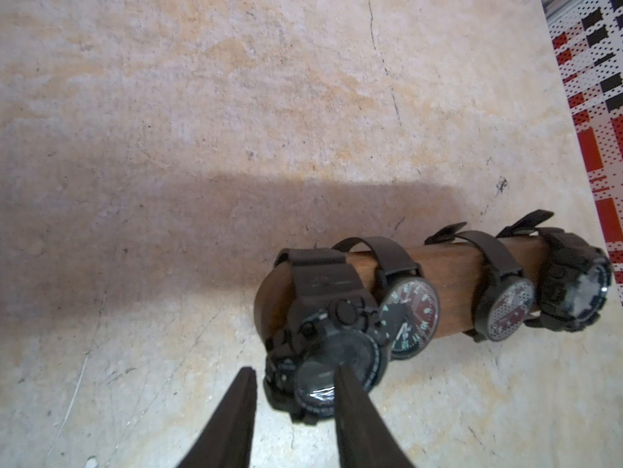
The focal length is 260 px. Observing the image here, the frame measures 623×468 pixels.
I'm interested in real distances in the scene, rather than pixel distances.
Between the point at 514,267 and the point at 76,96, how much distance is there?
0.294 metres

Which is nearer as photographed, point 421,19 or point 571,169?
point 421,19

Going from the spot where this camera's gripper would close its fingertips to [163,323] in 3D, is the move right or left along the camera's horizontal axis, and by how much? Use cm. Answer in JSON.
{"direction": "left", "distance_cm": 8.9}

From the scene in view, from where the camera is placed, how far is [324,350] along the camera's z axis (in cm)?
9.7

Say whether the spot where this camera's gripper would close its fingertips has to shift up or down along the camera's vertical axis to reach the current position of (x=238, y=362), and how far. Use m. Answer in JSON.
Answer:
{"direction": "down", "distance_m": 0.034}

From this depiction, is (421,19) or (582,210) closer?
(421,19)

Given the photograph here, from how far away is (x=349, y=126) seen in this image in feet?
0.829

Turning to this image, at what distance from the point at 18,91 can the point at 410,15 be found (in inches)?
14.83

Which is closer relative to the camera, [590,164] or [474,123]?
[474,123]

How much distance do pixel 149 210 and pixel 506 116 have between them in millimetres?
429

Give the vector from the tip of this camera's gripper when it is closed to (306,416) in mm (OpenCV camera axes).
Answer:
(4, 17, 7)

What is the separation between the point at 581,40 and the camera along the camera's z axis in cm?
47.9

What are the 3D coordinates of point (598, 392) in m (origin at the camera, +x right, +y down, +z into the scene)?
(0.344, 0.179, 0.343)

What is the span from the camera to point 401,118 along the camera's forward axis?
0.926 ft

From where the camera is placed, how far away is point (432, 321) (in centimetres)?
14.0

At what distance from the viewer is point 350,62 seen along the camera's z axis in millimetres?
266

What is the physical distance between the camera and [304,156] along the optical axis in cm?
22.7

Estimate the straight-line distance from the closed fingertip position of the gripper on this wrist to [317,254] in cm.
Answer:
5.0

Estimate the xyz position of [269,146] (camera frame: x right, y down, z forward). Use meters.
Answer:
(-0.035, -0.067, 0.215)

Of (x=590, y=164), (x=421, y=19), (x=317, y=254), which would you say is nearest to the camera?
(x=317, y=254)

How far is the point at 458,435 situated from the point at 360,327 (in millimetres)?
229

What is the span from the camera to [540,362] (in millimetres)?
310

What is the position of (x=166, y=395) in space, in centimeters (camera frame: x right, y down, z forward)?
(-9.2, 9.5, 15.9)

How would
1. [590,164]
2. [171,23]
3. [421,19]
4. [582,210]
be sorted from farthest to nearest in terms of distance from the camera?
1. [590,164]
2. [582,210]
3. [421,19]
4. [171,23]

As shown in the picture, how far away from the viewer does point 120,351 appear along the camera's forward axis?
15.2cm

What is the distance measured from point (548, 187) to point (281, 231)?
0.380 meters

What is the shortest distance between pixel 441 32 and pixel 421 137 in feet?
0.491
